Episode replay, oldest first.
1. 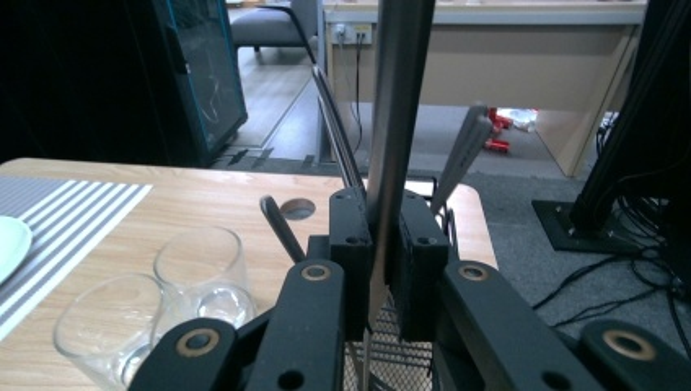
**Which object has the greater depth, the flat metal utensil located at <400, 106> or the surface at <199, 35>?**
the surface at <199, 35>

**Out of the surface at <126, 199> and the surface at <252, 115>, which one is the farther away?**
the surface at <252, 115>

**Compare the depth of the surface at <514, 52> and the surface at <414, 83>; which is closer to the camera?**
the surface at <414, 83>

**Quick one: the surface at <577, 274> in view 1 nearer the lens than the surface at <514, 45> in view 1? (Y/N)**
Y

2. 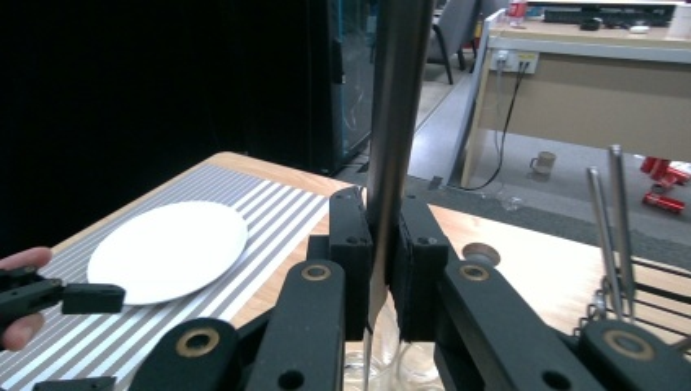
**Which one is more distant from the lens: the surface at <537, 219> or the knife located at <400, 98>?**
the surface at <537, 219>

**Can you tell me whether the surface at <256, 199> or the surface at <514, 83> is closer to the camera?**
the surface at <256, 199>

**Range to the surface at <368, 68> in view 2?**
around 1.93 m

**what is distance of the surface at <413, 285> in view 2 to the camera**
around 0.08 m

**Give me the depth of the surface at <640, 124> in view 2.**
around 1.32 m

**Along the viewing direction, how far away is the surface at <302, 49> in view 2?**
around 1.38 m

